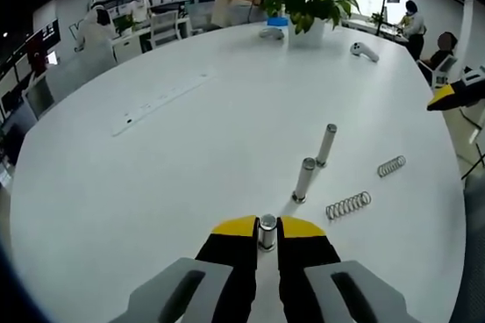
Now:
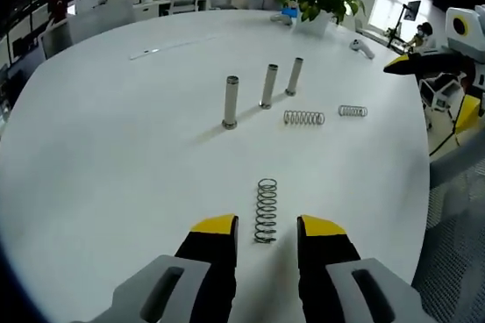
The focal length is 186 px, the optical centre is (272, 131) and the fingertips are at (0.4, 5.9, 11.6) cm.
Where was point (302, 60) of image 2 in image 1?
[335, 128]
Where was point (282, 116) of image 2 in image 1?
[324, 211]
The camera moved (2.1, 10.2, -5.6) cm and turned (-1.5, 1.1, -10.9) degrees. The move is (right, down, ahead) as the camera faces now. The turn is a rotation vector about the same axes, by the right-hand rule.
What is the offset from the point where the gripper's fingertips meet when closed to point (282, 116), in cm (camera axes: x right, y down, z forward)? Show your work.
Same point in image 1: (324, 211)
Lens distortion: small
Without the rotation = (324, 211) rotated by (1.5, -1.1, 10.9) degrees = (304, 213)
Shift in y = 213 - 116 = 97 px
Pixels from centre = 213 - 131 = 82 px
Depth = (focal length * move down - pixels from centre * move ahead) / shift = (186 * 10.2 - 82 * (-5.6)) / 97 = (1897.2 - (-459.2)) / 97 = 2356.4 / 97 = 24.3 cm
Right of the camera = (x - centre x) * depth / focal length = (282 - 272) * 24.3 / 186 = 1.3 cm
Down from the camera = (y - centre y) * depth / focal length = (116 - 131) * 24.3 / 186 = -2.0 cm
Offset = (right, down, depth) - fingertips = (1.3, -2.0, 24.3) - (0.4, 5.9, 11.6) = (0.9, -7.9, 12.7) cm
Between the fingers? no
